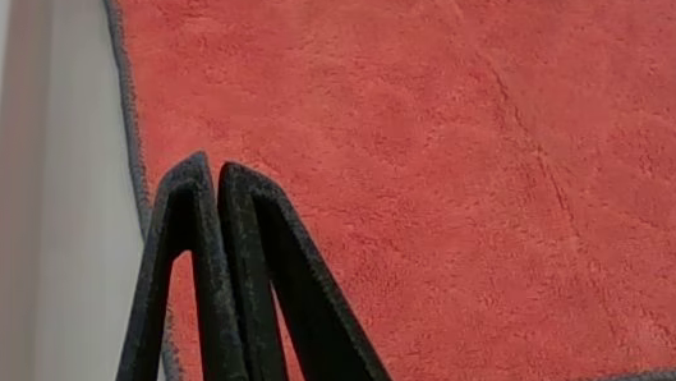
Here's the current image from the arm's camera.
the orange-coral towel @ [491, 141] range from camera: 30.9 cm
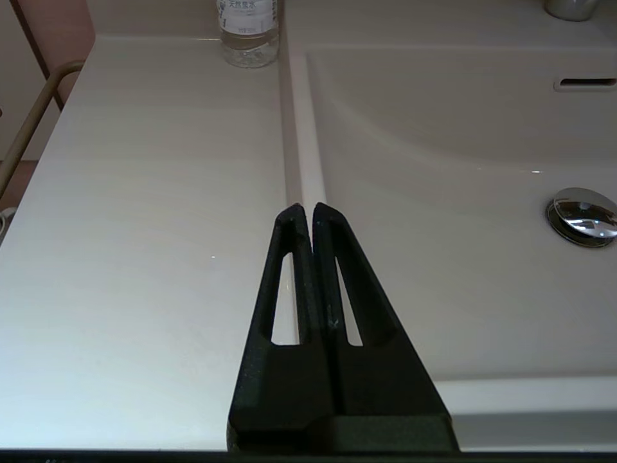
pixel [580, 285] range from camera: 41.2 cm
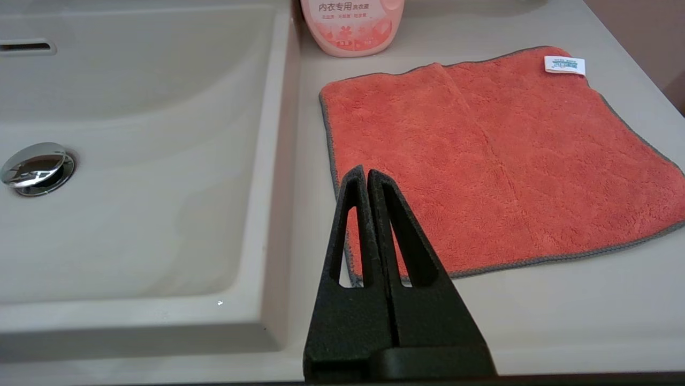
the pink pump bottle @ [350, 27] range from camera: 34.3 cm
